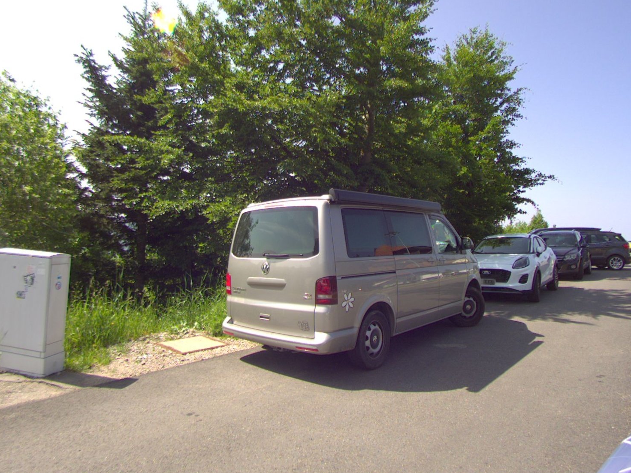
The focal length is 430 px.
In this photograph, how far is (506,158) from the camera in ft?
56.6

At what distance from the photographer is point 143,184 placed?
33.1 feet

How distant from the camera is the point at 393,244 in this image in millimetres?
5241

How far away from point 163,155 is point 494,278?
7.94m

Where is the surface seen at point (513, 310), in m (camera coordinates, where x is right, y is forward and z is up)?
(3.88, 8.59, -1.39)

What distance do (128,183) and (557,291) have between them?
435 inches

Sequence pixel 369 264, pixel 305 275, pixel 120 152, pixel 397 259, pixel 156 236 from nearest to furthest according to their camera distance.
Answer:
1. pixel 305 275
2. pixel 369 264
3. pixel 397 259
4. pixel 120 152
5. pixel 156 236

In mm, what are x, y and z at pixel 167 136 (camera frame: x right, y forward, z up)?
(-3966, 11133, 2576)

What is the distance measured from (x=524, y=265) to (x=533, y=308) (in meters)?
1.17

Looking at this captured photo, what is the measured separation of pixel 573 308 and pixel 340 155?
6007 mm

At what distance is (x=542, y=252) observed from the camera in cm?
1050

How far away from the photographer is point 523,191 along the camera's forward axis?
19.1m

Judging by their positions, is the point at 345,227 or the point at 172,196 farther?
the point at 172,196

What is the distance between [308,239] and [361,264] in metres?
0.66

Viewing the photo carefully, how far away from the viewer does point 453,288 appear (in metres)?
6.54

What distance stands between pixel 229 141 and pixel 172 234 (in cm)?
449

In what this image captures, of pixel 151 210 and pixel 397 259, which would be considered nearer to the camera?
pixel 397 259

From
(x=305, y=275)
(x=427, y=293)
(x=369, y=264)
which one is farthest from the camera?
(x=427, y=293)

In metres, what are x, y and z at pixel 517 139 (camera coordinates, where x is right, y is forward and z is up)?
(8.24, 17.79, 3.81)

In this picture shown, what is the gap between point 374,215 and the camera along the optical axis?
5.24 m

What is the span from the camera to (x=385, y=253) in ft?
16.9

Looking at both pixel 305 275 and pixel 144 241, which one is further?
pixel 144 241

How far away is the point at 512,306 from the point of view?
932 cm
